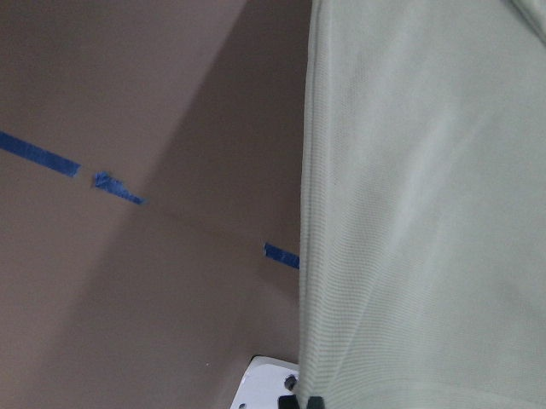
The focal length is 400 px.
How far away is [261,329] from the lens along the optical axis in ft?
1.02

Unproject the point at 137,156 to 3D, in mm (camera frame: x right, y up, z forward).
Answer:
(-91, 34, 266)

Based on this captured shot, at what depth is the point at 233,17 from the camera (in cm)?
27.3

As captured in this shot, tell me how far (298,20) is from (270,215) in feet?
0.47

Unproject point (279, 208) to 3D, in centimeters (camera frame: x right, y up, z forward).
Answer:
(0.5, -0.1, 30.1)

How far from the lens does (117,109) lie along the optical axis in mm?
260

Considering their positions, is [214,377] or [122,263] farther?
[214,377]

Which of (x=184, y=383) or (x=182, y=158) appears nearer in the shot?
(x=182, y=158)

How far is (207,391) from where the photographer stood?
30.4 centimetres

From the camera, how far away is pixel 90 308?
27.0 cm

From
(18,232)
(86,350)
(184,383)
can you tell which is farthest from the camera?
(184,383)

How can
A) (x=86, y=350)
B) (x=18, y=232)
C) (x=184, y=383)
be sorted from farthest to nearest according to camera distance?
1. (x=184, y=383)
2. (x=86, y=350)
3. (x=18, y=232)

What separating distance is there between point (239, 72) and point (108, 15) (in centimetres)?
8.9

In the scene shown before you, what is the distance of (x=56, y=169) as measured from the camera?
0.826 feet

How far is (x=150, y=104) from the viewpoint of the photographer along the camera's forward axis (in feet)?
0.87

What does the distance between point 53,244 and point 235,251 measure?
0.12 m

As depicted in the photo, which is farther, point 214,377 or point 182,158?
point 214,377

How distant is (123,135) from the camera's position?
26.3 centimetres

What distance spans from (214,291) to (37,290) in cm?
11.7

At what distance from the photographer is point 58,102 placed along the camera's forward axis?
0.817 feet

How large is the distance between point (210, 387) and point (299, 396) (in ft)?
0.55

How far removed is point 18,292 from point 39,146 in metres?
0.10

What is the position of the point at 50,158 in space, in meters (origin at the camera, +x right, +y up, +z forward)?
(-0.140, 0.031, 0.250)
